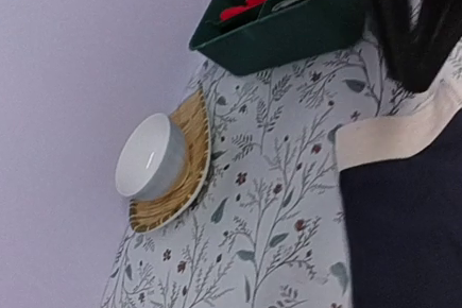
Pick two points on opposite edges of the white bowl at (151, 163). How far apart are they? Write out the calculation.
True size ≈ 10.2 cm
Edges: (134, 197), (171, 122)
Size in pixels = √((171 − 134)² + (197 − 122)²) = 84 px
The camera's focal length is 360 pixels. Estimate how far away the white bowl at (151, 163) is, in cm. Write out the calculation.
Depth = focal length × true size / size in pixels = 360 × 10.2 / 84 = 43.7 cm
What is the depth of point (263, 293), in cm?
31.4
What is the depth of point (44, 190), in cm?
45.9
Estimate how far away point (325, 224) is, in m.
0.30
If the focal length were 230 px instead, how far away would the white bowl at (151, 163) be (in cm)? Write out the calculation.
Depth = focal length × true size / size in pixels = 230 × 10.2 / 84 = 27.9 cm
